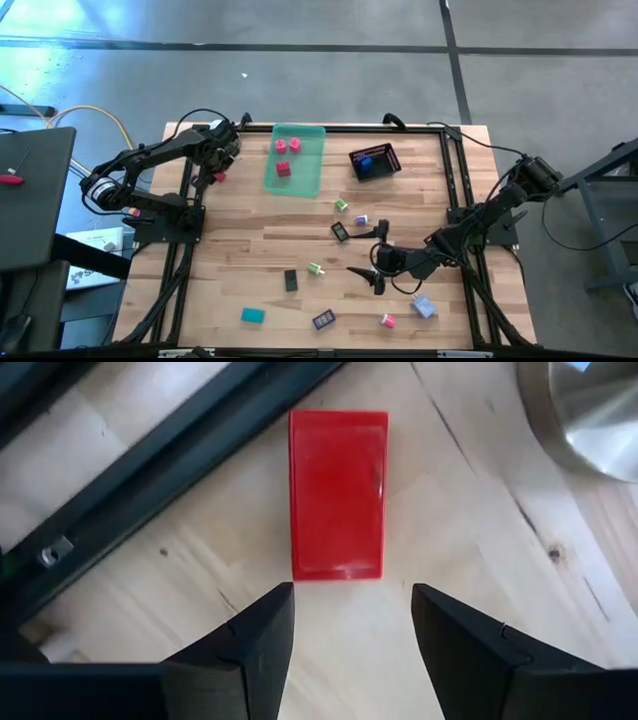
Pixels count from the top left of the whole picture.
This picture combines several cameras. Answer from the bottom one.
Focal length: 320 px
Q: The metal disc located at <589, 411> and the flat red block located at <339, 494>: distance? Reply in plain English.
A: The distance is about 9.6 centimetres.
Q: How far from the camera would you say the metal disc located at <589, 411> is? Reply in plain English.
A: The camera is 11.7 centimetres from the metal disc located at <589, 411>.
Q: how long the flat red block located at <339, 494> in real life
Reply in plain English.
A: About 6.3 centimetres, I think.
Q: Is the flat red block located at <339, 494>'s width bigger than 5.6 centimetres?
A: No
